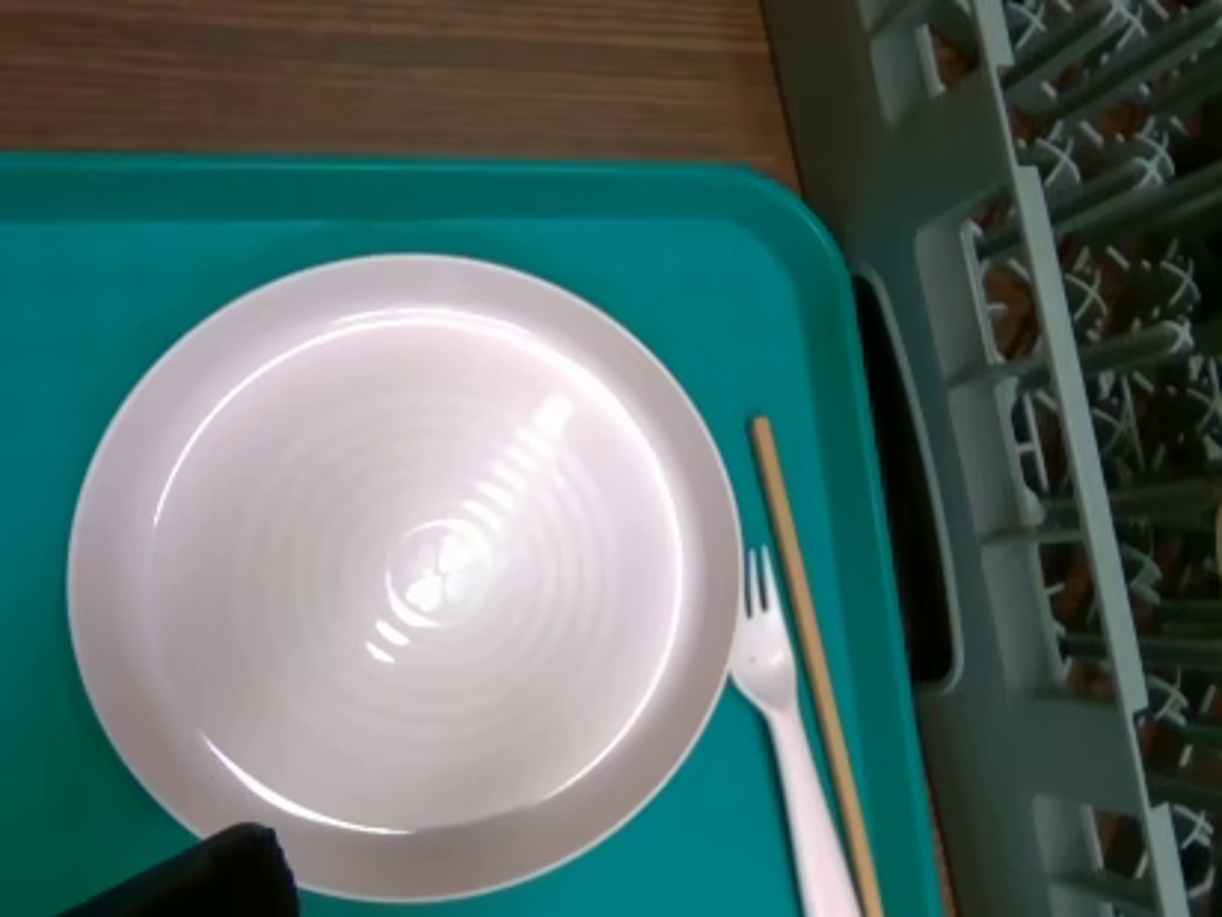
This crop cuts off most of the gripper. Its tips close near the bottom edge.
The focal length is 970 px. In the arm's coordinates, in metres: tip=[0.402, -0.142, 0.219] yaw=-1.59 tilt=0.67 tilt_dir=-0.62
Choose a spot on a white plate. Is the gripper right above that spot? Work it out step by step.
White plate: at (410, 553)
Going straight down, the gripper lands at: (458, 695)
Error right in the image ≈ -0.016 m
Error up in the image ≈ 0.044 m
Image right, in the arm's axes = (cos(yaw), sin(yaw)) = (cos(-1.59), sin(-1.59)) = (-0.019, -1.000)
Image up, in the arm's axes = (-sin(yaw), cos(yaw)) = (1.000, -0.019)
Move = error right × image right + error up × image up = -0.016 × (-0.019, -1.000) + 0.044 × (1.000, -0.019) = (0.044, 0.015) m
New position = tip + move = (0.402, -0.142) + (0.044, 0.015) = (0.446, -0.127) m
Length of the move = √(0.044² + 0.015²) = 0.046 m
Lined up (within 0.02 m)? 0.046 ≥ 0.02, so no
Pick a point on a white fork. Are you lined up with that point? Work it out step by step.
White fork: at (760, 648)
Going straight down, the gripper lands at: (458, 695)
Error right in the image ≈ 0.099 m
Error up in the image ≈ 0.015 m
Image right, in the arm's axes = (cos(yaw), sin(yaw)) = (cos(-1.59), sin(-1.59)) = (-0.019, -1.000)
Image up, in the arm's axes = (-sin(yaw), cos(yaw)) = (1.000, -0.019)
Move = error right × image right + error up × image up = 0.099 × (-0.019, -1.000) + 0.015 × (1.000, -0.019) = (0.013, -0.099) m
New position = tip + move = (0.402, -0.142) + (0.013, -0.099) = (0.415, -0.241) m
Length of the move = √(0.013² + (-0.099)²) = 0.100 m
Lined up (within 0.02 m)? 0.100 ≥ 0.02, so no
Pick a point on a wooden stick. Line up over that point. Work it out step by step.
Wooden stick: at (760, 425)
Going straight down, the gripper lands at: (458, 695)
Error right in the image ≈ 0.098 m
Error up in the image ≈ 0.092 m
Image right, in the arm's axes = (cos(yaw), sin(yaw)) = (cos(-1.59), sin(-1.59)) = (-0.019, -1.000)
Image up, in the arm's axes = (-sin(yaw), cos(yaw)) = (1.000, -0.019)
Move = error right × image right + error up × image up = 0.098 × (-0.019, -1.000) + 0.092 × (1.000, -0.019) = (0.090, -0.100) m
New position = tip + move = (0.402, -0.142) + (0.090, -0.100) = (0.492, -0.242) m
Length of the move = √(0.090² + (-0.100)²) = 0.135 m
Lined up before the move (within 0.02 m)? 0.135 ≥ 0.02, so no
